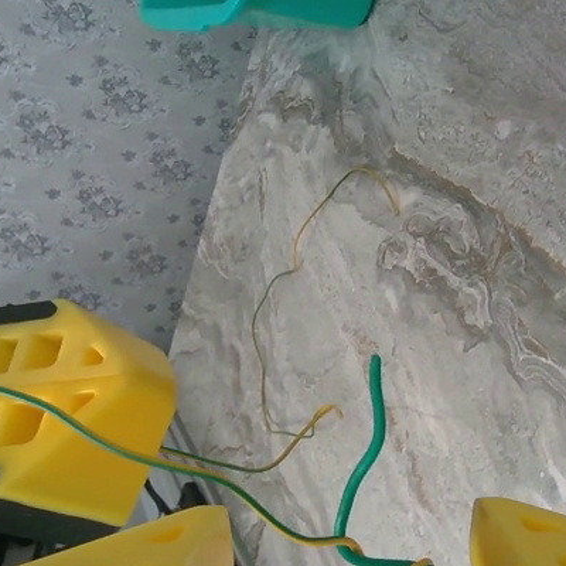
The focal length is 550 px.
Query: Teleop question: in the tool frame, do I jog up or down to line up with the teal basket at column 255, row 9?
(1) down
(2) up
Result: 2
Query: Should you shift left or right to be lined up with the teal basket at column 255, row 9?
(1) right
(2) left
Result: 2
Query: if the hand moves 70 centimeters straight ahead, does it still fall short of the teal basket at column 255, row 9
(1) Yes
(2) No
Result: 2
